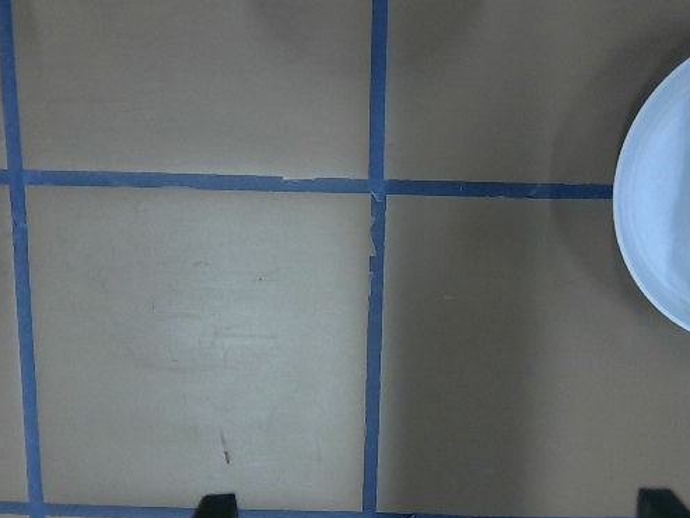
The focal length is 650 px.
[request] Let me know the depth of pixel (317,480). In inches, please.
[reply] 18.5 inches
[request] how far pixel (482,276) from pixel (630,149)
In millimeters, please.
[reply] 125 millimeters
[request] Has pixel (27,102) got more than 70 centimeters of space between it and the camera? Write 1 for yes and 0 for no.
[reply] 0
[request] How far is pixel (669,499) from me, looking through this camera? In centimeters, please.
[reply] 13.3 centimeters
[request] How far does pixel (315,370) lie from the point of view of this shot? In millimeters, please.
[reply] 457 millimeters
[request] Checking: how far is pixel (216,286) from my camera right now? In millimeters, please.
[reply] 452 millimeters
